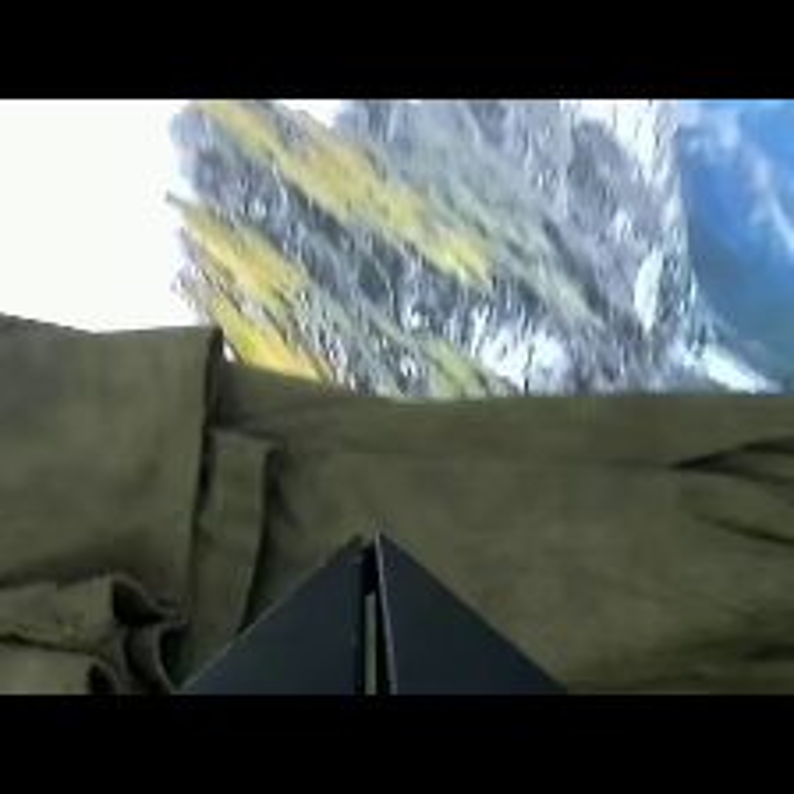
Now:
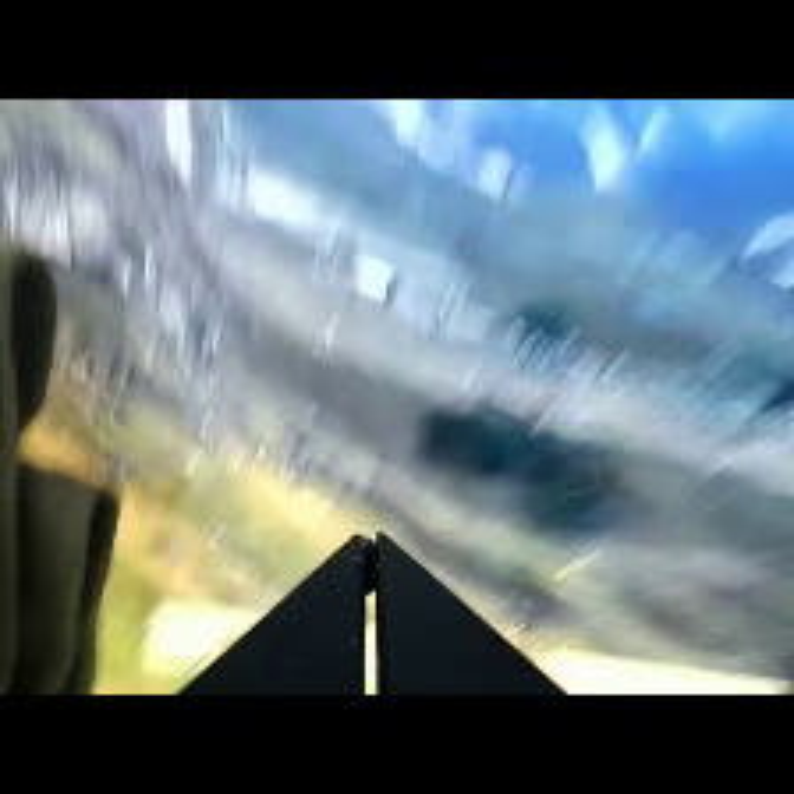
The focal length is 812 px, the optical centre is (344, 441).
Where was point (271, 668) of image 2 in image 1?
on the gripper
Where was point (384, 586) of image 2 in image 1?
on the gripper
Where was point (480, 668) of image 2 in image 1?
on the gripper
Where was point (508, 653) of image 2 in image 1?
on the gripper
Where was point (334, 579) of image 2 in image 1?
on the gripper
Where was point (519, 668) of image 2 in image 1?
on the gripper
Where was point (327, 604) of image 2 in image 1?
on the gripper
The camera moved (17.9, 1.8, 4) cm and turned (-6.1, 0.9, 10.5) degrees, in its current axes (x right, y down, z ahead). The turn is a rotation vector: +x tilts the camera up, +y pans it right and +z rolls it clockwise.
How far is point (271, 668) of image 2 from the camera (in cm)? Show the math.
In image 1: it moves with the camera, so can't triangulate
Depth ≈ 10.9 cm
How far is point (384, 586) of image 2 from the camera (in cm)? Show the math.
In image 1: it moves with the camera, so can't triangulate
Depth ≈ 13.9 cm
